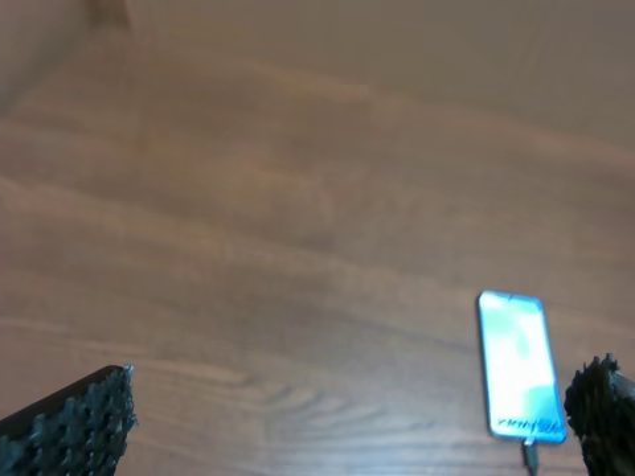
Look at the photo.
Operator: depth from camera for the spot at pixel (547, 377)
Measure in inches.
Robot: 17.2 inches
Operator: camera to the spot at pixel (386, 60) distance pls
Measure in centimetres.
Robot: 70.9 centimetres
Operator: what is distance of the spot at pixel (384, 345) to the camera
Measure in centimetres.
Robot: 45.5 centimetres
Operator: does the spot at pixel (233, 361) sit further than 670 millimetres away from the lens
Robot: no
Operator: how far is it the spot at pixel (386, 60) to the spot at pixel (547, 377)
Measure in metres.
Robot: 0.535 metres
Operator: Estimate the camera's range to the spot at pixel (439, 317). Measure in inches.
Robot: 18.9 inches
